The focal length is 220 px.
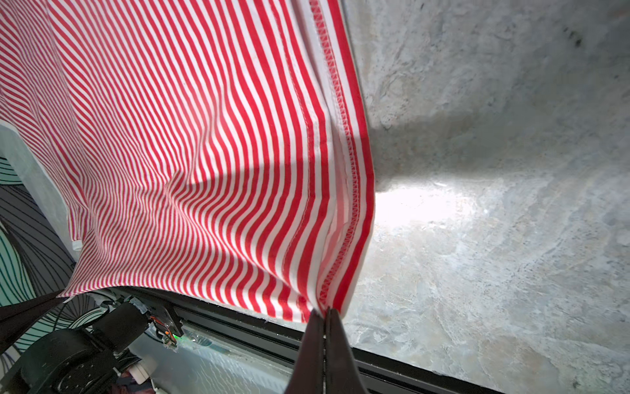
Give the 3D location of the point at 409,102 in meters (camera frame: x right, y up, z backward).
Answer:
(0.045, 0.045, -0.118)

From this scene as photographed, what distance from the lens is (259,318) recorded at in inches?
10.66

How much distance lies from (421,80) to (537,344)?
0.170m

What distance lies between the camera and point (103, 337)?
1.153 ft

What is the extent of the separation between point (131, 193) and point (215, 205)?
5.92 inches

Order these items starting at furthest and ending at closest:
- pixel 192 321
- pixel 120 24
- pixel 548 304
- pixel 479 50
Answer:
pixel 192 321, pixel 120 24, pixel 548 304, pixel 479 50

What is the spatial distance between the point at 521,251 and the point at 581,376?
0.092 metres

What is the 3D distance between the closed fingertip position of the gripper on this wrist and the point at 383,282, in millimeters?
91

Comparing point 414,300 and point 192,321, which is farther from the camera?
point 192,321

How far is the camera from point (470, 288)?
5.66 inches

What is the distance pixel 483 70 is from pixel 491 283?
0.115 m

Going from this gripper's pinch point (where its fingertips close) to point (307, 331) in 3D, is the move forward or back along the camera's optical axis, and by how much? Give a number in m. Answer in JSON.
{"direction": "back", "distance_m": 0.018}

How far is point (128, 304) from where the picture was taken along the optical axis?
0.393m

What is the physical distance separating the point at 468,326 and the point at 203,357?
43.5 cm

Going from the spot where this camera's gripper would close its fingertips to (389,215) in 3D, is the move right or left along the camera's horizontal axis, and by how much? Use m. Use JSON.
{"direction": "right", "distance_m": 0.045}

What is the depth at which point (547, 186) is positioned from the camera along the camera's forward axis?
10.8 centimetres

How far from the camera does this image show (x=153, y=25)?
6.25 inches

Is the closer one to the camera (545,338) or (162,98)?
(545,338)

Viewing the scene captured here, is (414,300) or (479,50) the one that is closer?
(479,50)

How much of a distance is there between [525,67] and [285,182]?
0.453 ft

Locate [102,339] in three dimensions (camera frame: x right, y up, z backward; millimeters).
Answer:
(-351, -215, -350)

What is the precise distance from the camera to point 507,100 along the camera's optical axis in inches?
4.00

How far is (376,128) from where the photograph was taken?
0.425 ft

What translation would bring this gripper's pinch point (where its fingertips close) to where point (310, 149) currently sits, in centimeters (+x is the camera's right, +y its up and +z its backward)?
(-0.7, 7.7, -5.0)

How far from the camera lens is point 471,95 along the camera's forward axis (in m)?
0.106

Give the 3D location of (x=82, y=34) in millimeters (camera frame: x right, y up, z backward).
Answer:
(-211, 130, -194)

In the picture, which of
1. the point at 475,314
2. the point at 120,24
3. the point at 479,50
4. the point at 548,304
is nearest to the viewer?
the point at 479,50
